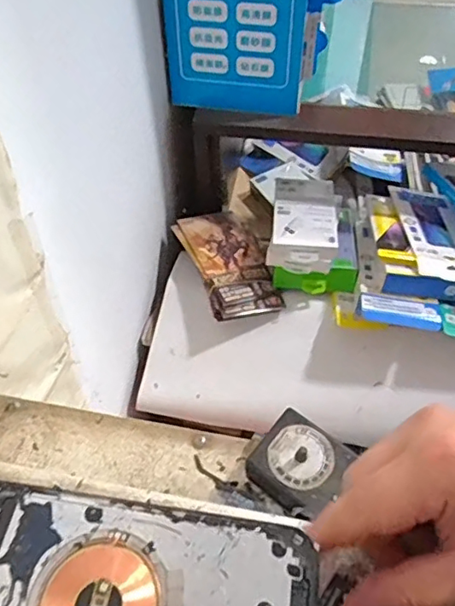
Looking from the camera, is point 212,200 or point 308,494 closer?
point 308,494

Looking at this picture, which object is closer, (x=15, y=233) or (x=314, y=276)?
(x=15, y=233)

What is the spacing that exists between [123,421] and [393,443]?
21.5cm

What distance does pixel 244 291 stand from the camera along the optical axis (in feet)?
3.076

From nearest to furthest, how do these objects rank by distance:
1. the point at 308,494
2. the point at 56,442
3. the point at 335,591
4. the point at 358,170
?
the point at 335,591, the point at 308,494, the point at 56,442, the point at 358,170

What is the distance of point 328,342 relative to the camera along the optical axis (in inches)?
37.56

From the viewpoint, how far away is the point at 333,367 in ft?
3.082

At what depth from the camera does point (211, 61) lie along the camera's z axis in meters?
0.867

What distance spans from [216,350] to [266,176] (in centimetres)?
42.5

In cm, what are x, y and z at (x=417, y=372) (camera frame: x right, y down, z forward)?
(31.6, 11.4, 94.0)

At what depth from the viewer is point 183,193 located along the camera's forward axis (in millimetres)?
989

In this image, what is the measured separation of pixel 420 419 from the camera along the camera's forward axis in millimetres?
254

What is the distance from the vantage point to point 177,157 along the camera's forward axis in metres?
0.956

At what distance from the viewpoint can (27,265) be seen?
1.841ft

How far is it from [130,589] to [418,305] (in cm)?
75.2

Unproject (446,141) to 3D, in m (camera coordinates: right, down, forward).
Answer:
(0.346, -0.256, 0.868)

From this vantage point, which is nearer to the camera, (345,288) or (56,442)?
(56,442)

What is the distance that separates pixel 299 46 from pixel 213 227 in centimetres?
33.5

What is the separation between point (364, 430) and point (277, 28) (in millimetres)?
648

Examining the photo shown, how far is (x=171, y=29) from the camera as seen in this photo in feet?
2.750

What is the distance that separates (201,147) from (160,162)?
7.9 centimetres

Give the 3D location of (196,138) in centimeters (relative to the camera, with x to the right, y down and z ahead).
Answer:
(-5.2, -28.2, 94.5)

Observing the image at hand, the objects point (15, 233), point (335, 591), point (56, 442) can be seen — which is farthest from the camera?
point (15, 233)
